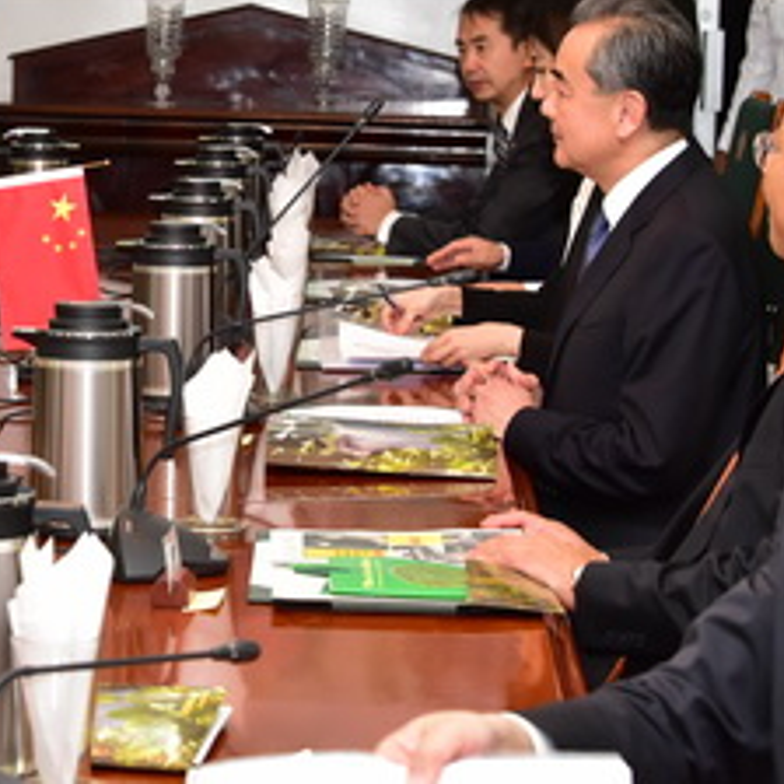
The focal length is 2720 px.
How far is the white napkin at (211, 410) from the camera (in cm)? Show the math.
Opposite edges: (231, 352), (194, 519)
True size parallel to the image plane ≈ 17.3 cm
Size in pixels = sqrt((231 - 194)^2 + (519 - 352)^2) = 171 px
Distance = focal length * true size / size in pixels = 2720 * 17.3 / 171 = 275.2 cm
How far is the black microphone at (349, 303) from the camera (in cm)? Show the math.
Opposite edges: (207, 339), (443, 327)
True size parallel to the image plane ≈ 29.9 cm
Size in pixels = sqrt((443 - 207)^2 + (339 - 327)^2) = 236 px
Distance = focal length * true size / size in pixels = 2720 * 29.9 / 236 = 344.6 cm
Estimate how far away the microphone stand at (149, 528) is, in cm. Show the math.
Opposite edges: (118, 578), (411, 368)
True size parallel to the image plane ≈ 33.6 cm
Size in pixels = sqrt((411 - 118)^2 + (578 - 368)^2) = 360 px
Distance = focal length * true size / size in pixels = 2720 * 33.6 / 360 = 253.9 cm
